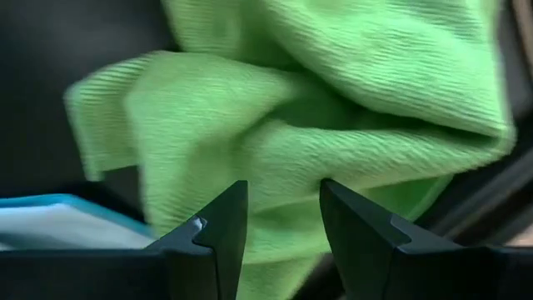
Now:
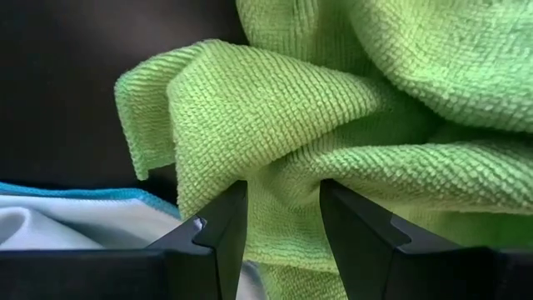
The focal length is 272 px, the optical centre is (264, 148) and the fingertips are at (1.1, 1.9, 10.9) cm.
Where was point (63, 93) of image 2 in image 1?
out of view
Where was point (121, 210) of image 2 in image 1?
[46, 216]
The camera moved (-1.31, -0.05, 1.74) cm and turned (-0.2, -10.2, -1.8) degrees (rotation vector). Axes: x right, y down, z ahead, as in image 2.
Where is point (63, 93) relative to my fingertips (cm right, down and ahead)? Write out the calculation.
Same point in image 1: out of view, so can't triangulate
Depth by eye ≈ 12.1 cm
Right of the camera ≈ -9.1 cm
Down from the camera ≈ -2.5 cm
From the fingertips = (right, down, depth) - fingertips = (-9.1, -2.5, 12.1) - (1.1, 1.9, 10.9) = (-10.2, -4.4, 1.2) cm
Is that point where the fingertips would close? no
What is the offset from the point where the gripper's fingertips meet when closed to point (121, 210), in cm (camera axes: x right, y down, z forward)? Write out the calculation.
Same point in image 1: (46, 216)
Lens distortion: small
Without the rotation = (46, 216) rotated by (0.2, 10.2, 1.8) degrees = (115, 202)
Parallax in y = 202 - 210 = -8 px, too small to triangulate
Depth by eye ≈ 13.2 cm
Right of the camera = (x - centre x) * depth / focal length = (121 - 264) * 13.2 / 272 = -6.9 cm
Down from the camera = (y - centre y) * depth / focal length = (210 - 148) * 13.2 / 272 = 3.0 cm
From the fingertips = (right, down, depth) - fingertips = (-6.9, 3.0, 13.2) - (1.1, 1.9, 10.9) = (-8.0, 1.1, 2.3) cm
Is that point where the fingertips would close? no
